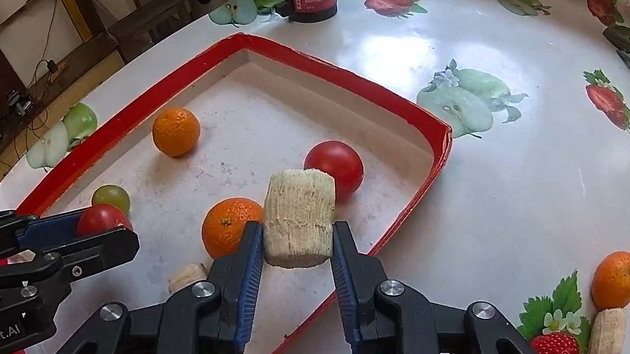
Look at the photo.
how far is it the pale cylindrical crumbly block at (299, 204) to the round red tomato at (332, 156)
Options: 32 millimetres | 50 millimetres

50 millimetres

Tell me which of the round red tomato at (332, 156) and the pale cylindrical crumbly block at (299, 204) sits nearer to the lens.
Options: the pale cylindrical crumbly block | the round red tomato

the pale cylindrical crumbly block

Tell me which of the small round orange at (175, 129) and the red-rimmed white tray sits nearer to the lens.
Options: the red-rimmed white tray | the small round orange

the small round orange

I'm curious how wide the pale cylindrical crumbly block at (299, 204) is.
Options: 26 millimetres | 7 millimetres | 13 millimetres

26 millimetres

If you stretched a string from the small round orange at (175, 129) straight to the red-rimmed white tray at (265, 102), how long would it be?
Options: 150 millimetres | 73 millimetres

73 millimetres

